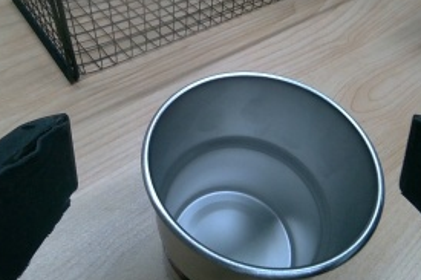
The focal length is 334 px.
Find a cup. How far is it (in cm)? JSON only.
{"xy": [262, 178], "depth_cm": 17.2}
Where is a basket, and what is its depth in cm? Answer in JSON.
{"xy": [109, 6], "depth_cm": 31.3}
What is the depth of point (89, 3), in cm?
31.2
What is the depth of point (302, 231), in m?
0.16
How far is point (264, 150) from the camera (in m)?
0.16
